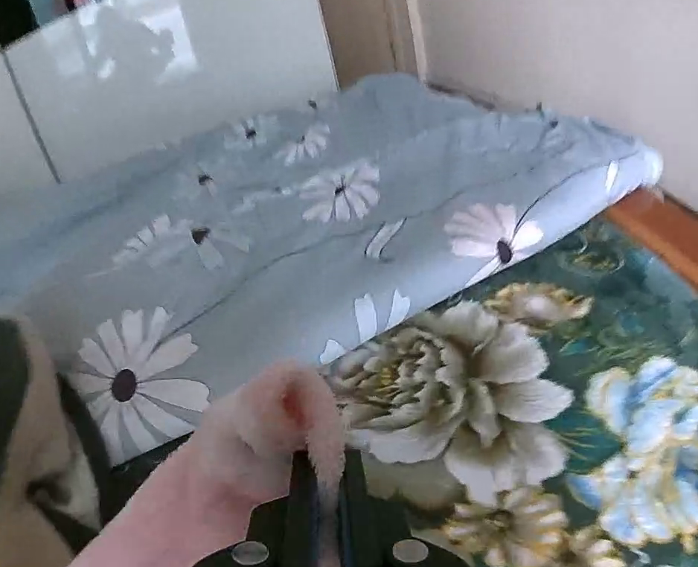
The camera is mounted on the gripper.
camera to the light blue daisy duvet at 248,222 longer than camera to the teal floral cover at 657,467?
Yep

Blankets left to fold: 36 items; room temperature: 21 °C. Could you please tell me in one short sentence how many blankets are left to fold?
There are 36 blankets left to fold.

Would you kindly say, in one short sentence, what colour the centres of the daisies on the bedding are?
The centres of the daisies are dark, close to black.

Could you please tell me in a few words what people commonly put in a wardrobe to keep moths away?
Cedar blocks or lavender sachets

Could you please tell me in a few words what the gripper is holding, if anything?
A soft, fuzzy pink cloth

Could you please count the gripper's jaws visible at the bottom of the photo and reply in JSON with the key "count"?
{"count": 2}

